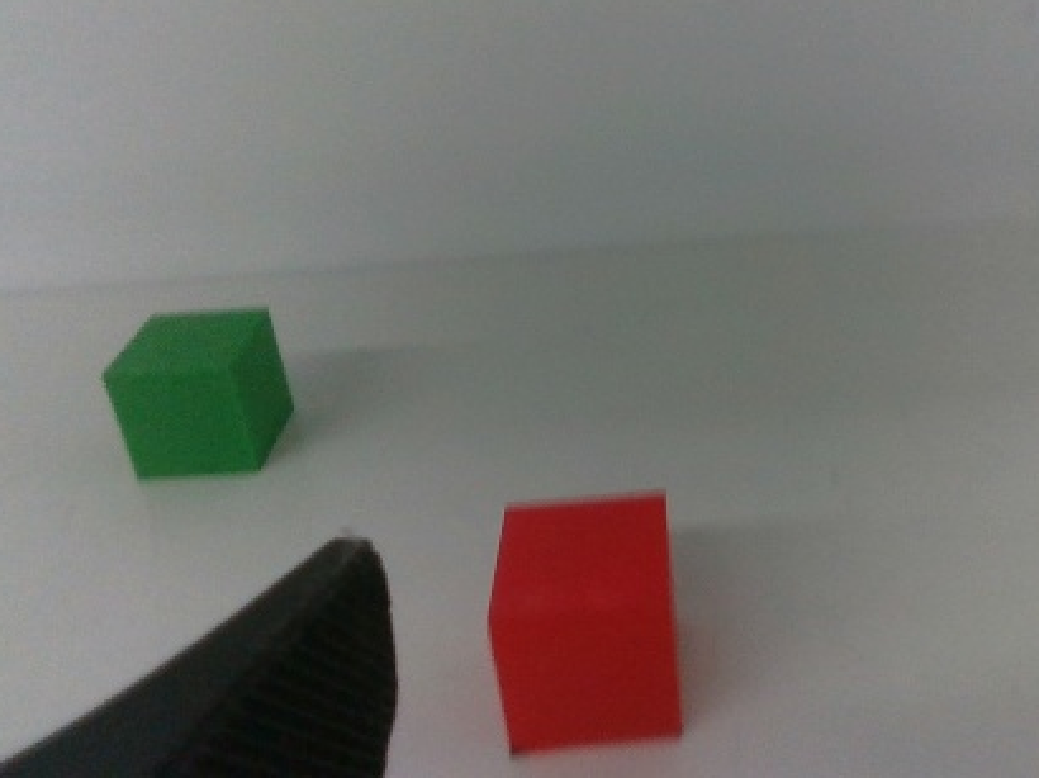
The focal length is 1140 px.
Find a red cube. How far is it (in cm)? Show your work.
Pixel: (589, 622)
Edge pixels: (491, 633), (672, 613)
Apparent size = sqrt((672 - 491)^2 + (633 - 613)^2) = 182 px
Real size: about 4.8 cm
Depth = focal length * real size / apparent size = 1140 * 4.8 / 182 = 30.1 cm
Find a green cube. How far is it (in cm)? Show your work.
Pixel: (198, 394)
Edge pixels: (192, 311), (203, 476)
Apparent size = sqrt((203 - 192)^2 + (476 - 311)^2) = 165 px
Real size: about 7.0 cm
Depth = focal length * real size / apparent size = 1140 * 7.0 / 165 = 48.4 cm
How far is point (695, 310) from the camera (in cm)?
56.5
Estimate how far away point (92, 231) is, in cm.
61.8
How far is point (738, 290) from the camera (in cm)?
58.2
